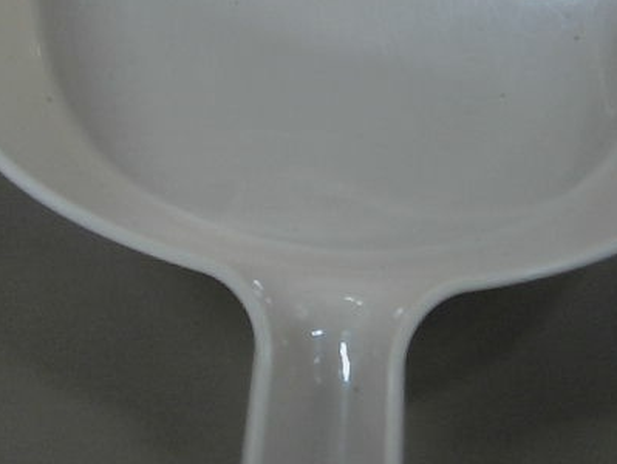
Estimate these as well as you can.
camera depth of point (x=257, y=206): 21.1 cm
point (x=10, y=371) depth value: 20.9 cm
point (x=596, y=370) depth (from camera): 20.6 cm
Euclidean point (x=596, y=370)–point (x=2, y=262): 17.3 cm
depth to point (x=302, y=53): 21.7 cm
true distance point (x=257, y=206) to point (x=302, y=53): 4.9 cm
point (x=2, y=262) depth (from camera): 21.2 cm
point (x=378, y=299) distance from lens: 18.2 cm
